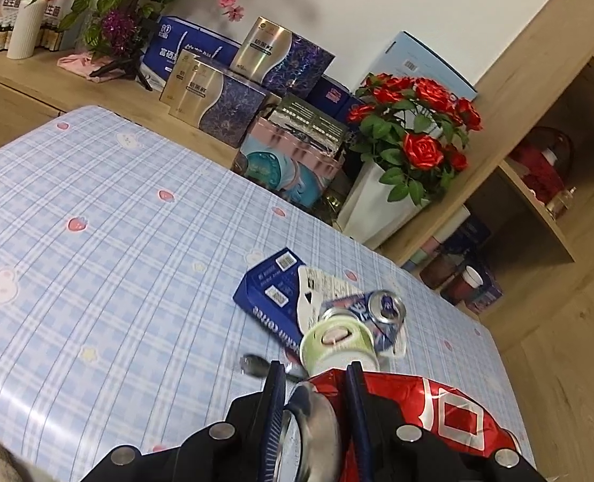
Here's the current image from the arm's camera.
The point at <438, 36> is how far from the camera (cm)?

Looks like 76.7cm.

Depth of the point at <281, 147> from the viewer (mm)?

Approximately 650mm.

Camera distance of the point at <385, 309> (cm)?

Estimated at 40.6cm.

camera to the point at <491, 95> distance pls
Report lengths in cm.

That's 71.0cm.

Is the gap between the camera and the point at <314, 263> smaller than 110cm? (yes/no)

Yes.

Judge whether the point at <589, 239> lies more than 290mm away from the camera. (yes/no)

Yes.

